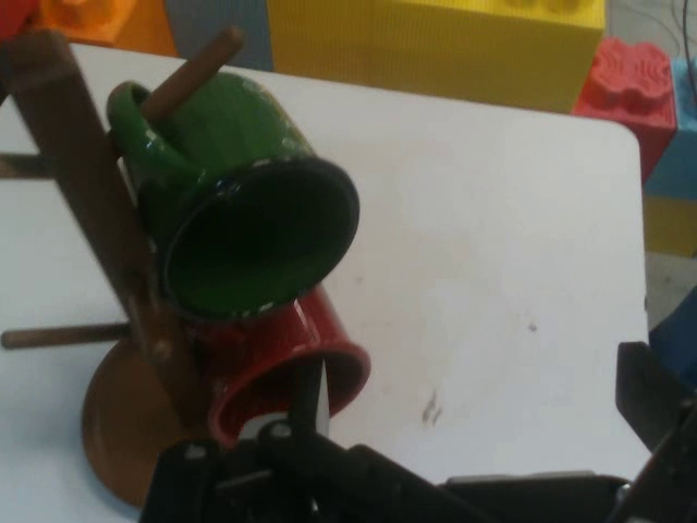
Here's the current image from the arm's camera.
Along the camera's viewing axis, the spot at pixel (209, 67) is 234 mm out.
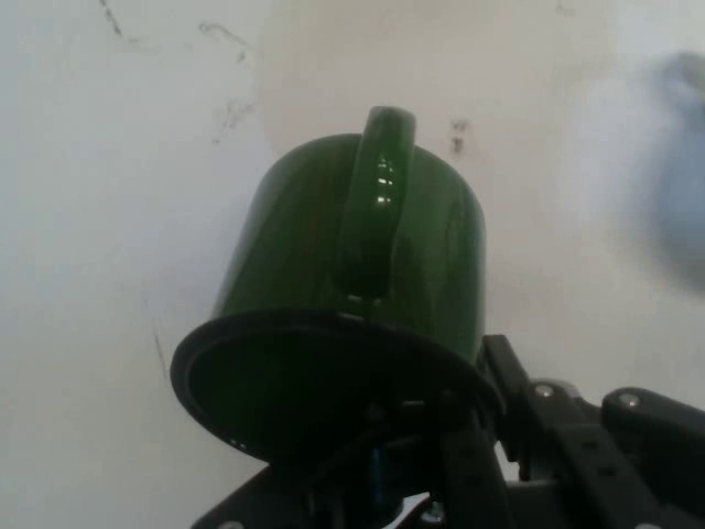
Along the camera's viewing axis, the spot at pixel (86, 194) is 363 mm out.
